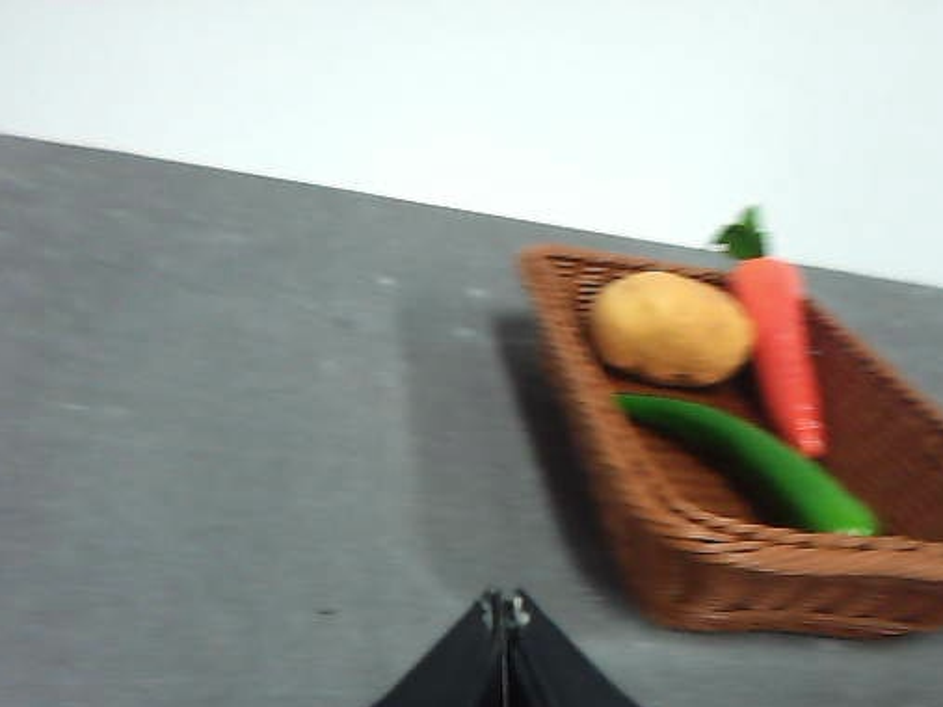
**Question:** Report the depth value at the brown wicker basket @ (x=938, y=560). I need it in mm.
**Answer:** About 292 mm.

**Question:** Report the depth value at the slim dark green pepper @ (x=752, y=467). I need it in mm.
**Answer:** About 385 mm.

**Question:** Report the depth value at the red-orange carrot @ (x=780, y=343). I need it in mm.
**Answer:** About 472 mm.

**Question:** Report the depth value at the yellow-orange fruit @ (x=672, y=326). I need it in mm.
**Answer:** About 457 mm.

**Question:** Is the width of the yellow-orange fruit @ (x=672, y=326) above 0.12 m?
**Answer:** nope

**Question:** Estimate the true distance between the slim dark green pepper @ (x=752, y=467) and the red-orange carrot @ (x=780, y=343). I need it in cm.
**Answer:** Around 11.7 cm.

